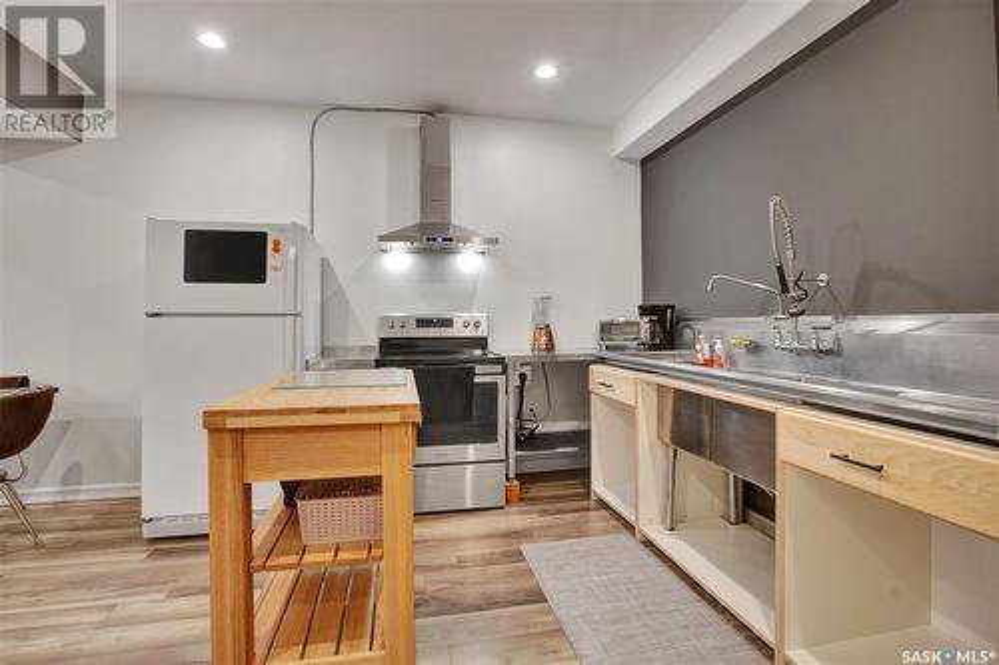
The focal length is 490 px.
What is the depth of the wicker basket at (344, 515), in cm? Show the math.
Opposite edges: (296, 510), (383, 510)
True span ≈ 24.3 cm
Span in pixels = 383 - 296 = 87 px
Distance from the camera = focal length * true span / span in pixels = 490 * 24.3 / 87 = 136.9 cm
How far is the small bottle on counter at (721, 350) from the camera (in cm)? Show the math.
Opposite edges: (717, 336), (722, 368)
True span ≈ 16.0 cm
Span in pixels = sqrt((722 - 717)^2 + (368 - 336)^2) = 32 px
Distance from the camera = focal length * true span / span in pixels = 490 * 16.0 / 32 = 245.0 cm
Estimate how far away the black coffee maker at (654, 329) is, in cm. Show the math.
Opposite edges: (656, 303), (656, 350)
True span ≈ 30.1 cm
Span in pixels = 350 - 303 = 47 px
Distance from the camera = focal length * true span / span in pixels = 490 * 30.1 / 47 = 313.8 cm
